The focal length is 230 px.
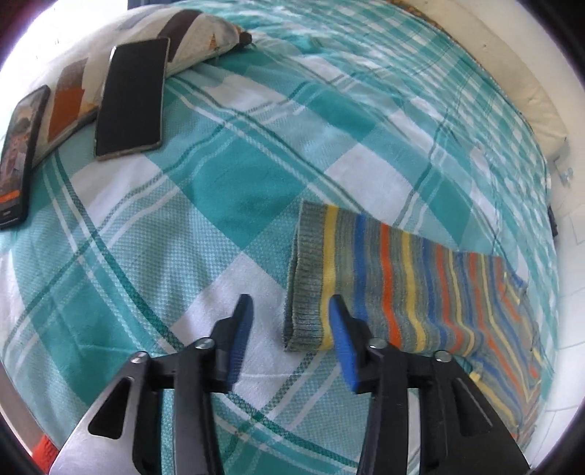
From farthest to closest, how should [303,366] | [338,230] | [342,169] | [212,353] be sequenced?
[342,169]
[338,230]
[303,366]
[212,353]

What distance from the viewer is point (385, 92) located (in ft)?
0.932

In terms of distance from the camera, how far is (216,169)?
160 mm

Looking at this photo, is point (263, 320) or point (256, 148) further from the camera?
point (256, 148)

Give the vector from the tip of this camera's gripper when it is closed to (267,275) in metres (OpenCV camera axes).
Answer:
(-0.014, -0.013, 0.011)

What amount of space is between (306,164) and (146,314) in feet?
0.537

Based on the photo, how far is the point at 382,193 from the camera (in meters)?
0.192

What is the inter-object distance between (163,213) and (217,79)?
182mm

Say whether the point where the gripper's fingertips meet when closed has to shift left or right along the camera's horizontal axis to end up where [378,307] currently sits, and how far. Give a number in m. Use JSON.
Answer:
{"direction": "right", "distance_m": 0.065}

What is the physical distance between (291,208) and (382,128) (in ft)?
0.560

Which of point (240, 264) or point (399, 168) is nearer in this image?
point (240, 264)

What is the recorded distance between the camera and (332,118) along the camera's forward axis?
21.4cm

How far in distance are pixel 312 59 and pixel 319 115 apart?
16.3 cm

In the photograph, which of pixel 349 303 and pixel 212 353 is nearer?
pixel 212 353

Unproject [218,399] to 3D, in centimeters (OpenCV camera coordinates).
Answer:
(-4.3, 9.5, 10.6)

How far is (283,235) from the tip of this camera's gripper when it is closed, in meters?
0.045

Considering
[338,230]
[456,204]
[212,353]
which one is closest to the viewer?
[212,353]

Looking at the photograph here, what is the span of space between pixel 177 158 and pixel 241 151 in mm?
54

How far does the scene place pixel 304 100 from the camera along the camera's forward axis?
0.704ft

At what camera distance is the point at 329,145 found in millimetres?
196

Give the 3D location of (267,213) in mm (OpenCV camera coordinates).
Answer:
(-16, -20, 156)

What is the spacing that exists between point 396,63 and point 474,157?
34.6 centimetres

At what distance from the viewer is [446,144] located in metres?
0.282

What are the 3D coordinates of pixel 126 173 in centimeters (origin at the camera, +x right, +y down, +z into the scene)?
(-13.5, -5.6, 14.3)

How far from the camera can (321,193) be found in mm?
173

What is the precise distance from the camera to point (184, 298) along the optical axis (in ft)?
0.408

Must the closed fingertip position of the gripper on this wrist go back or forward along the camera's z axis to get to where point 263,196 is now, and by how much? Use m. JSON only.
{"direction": "forward", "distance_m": 0.029}
